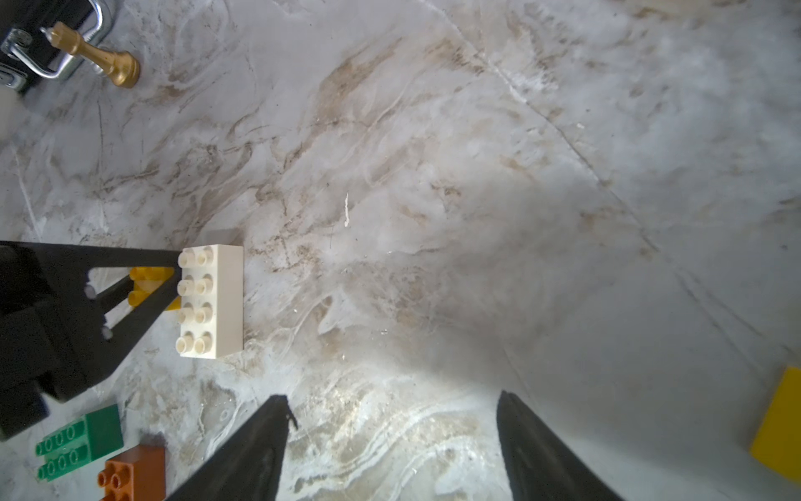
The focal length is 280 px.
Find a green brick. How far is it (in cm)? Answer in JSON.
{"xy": [83, 440], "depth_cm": 20.7}
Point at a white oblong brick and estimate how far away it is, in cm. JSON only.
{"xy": [212, 301], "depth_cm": 16.8}
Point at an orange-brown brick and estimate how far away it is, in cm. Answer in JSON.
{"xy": [134, 475], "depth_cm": 18.5}
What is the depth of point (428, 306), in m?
0.141
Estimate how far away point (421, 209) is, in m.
0.146
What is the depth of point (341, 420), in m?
0.154
